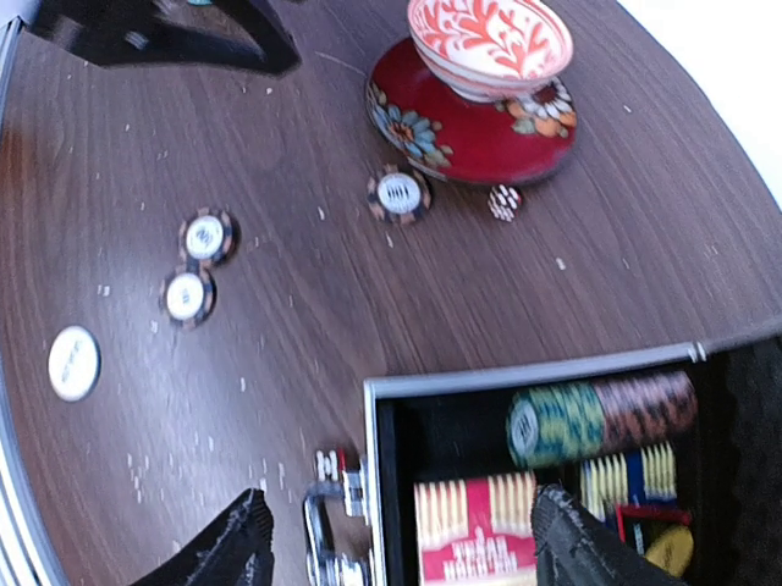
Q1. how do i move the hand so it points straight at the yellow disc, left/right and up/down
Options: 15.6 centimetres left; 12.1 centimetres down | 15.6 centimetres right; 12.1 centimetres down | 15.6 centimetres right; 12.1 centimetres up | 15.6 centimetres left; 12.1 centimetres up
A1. 15.6 centimetres right; 12.1 centimetres down

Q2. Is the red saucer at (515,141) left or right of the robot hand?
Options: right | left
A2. right

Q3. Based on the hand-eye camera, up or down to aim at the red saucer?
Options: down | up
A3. up

